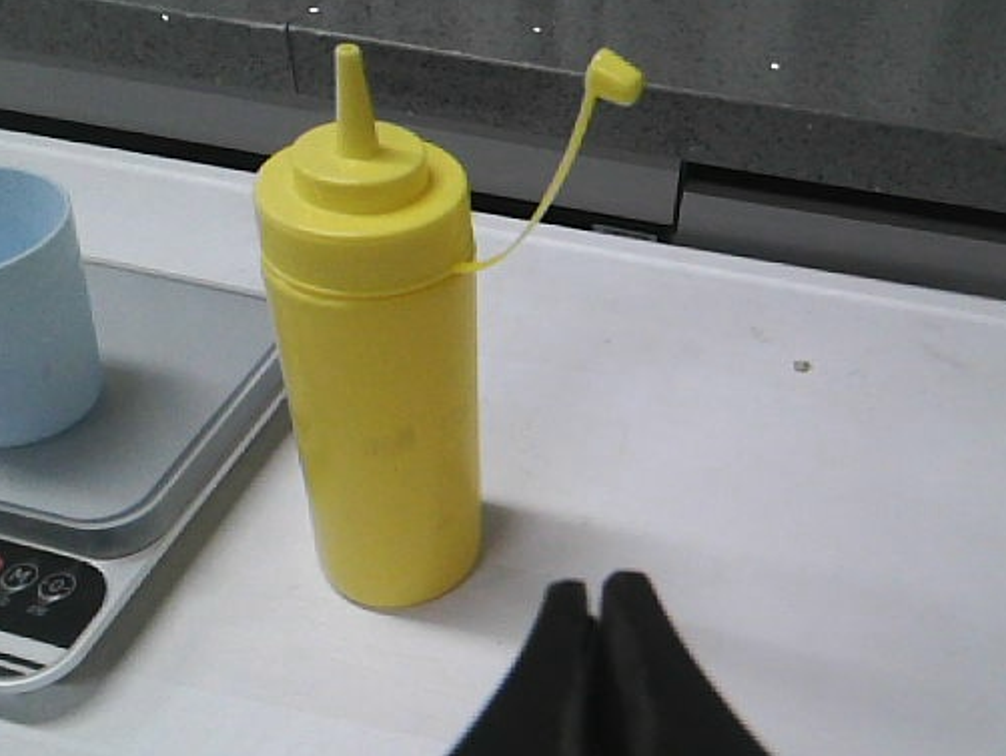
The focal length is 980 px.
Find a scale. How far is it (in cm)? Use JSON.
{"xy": [71, 516], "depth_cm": 34.6}
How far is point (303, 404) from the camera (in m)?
0.295
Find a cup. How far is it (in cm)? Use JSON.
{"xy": [31, 351], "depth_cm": 34.0}
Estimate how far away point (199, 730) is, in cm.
32.5
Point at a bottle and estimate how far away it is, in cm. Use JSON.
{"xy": [365, 221], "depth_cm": 26.0}
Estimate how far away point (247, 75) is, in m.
0.571
